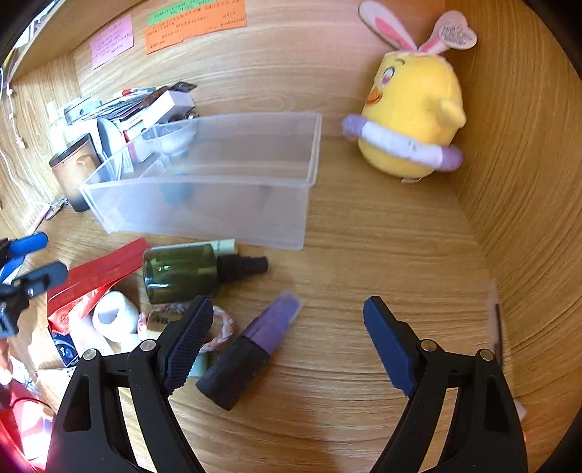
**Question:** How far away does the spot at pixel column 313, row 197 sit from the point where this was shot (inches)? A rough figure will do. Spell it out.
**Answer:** ten inches

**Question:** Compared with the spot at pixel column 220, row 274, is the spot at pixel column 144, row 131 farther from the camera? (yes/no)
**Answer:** yes

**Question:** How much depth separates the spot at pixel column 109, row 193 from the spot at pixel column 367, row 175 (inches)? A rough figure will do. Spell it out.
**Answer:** four inches

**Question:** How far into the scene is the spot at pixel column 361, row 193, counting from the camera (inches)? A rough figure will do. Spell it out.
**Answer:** ten inches

